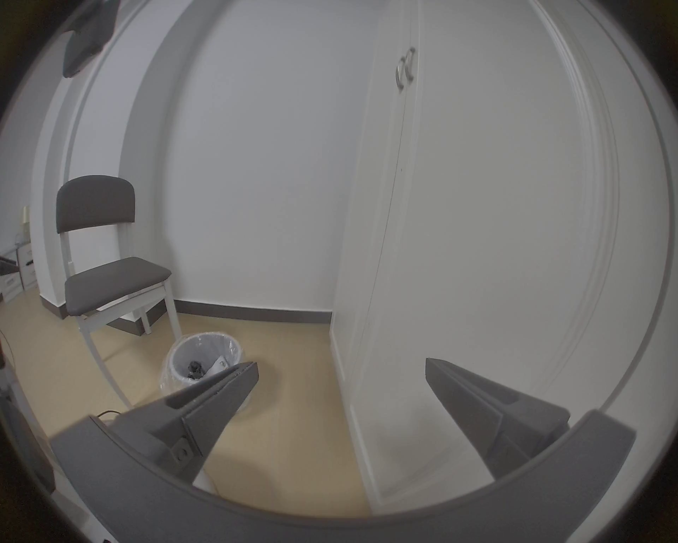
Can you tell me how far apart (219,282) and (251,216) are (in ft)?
1.375

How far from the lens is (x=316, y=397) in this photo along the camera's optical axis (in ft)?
2.097

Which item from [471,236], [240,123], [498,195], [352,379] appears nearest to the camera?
[498,195]

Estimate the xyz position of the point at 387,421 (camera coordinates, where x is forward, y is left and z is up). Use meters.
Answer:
(0.291, -0.094, -0.291)

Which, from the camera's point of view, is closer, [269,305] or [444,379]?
[444,379]

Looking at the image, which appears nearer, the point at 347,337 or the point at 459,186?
the point at 459,186

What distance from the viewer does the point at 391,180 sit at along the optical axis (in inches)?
14.44

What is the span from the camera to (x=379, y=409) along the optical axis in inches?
12.88

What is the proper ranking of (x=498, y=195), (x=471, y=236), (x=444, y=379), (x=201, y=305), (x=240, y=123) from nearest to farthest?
(x=444, y=379) → (x=498, y=195) → (x=471, y=236) → (x=240, y=123) → (x=201, y=305)

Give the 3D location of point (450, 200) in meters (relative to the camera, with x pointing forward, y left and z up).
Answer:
(0.206, -0.144, 0.093)

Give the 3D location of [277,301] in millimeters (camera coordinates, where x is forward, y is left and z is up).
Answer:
(1028, 362, -167)

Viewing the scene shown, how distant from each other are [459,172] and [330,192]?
30.71 inches

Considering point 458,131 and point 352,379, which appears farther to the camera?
point 352,379

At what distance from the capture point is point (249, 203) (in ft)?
2.716

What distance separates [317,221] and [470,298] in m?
0.846

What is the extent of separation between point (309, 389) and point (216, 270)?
0.777m

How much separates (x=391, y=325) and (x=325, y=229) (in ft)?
2.346

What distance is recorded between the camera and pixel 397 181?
34.1 centimetres

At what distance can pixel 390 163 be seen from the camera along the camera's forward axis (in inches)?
14.60

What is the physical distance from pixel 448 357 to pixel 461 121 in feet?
0.995

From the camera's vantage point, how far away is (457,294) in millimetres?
189

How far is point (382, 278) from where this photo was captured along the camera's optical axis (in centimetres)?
38.3

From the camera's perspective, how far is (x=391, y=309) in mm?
338
